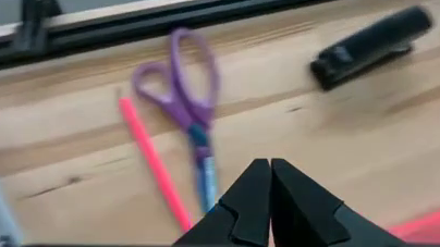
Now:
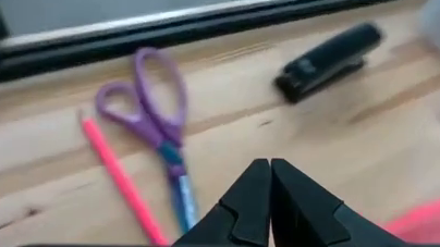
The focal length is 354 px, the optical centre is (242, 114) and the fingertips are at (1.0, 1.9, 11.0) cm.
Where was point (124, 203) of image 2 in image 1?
[153, 180]
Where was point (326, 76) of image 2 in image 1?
[364, 64]
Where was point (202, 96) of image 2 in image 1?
[237, 78]
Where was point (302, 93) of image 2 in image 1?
[335, 81]
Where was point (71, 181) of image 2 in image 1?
[108, 154]
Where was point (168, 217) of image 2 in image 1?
[191, 195]
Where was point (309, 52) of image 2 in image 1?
[346, 39]
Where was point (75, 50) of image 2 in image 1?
[117, 30]
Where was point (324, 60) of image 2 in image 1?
[360, 48]
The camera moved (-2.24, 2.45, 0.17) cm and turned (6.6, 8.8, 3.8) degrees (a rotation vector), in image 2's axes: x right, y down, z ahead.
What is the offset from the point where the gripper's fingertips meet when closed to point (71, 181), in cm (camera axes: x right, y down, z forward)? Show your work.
Same point in image 1: (108, 154)
Lens distortion: small
Corrected for the turn = (108, 154) rotated by (-6.6, -8.8, -3.8) degrees = (42, 212)
Parallax in y = 212 - 181 = 31 px
Pixels from centre = 212 - 114 = 98 px
Depth = (focal length · move down - pixels from centre · move ahead) / parallax = (354 · 2.45 - 98 · 0.17) / 31 = (867.3 - 16.66) / 31 = 850.64 / 31 = 27.4 cm
Right of the camera ≈ -13.4 cm
Down from the camera ≈ 5.2 cm
Offset = (right, down, depth) - fingertips = (-13.4, 5.2, 27.4) - (1.0, 1.9, 11.0) = (-14.4, 3.3, 16.4) cm
Between the fingers? no
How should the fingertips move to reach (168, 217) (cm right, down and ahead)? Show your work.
Same point in image 1: (191, 195)
Lens distortion: small
Corrected for the turn = (191, 195) rotated by (-6.6, -8.8, -3.8) degrees = (138, 248)
Parallax in y = 248 - 217 = 31 px
Pixels from centre = 248 - 114 = 134 px
Depth = (focal length · move down - pixels from centre · move ahead) / parallax = (354 · 2.45 - 134 · 0.17) / 31 = (867.3 - 22.78) / 31 = 844.52 / 31 = 27.2 cm
Right of the camera = (x - centre x) · depth / focal length = (168 - 242) · 27.2 / 354 = -5.7 cm
Down from the camera = (y - centre y) · depth / focal length = (217 - 114) · 27.2 / 354 = 7.9 cm
Offset = (right, down, depth) - fingertips = (-5.7, 7.9, 27.2) - (1.0, 1.9, 11.0) = (-6.7, 6.0, 16.2) cm
Between the fingers? no
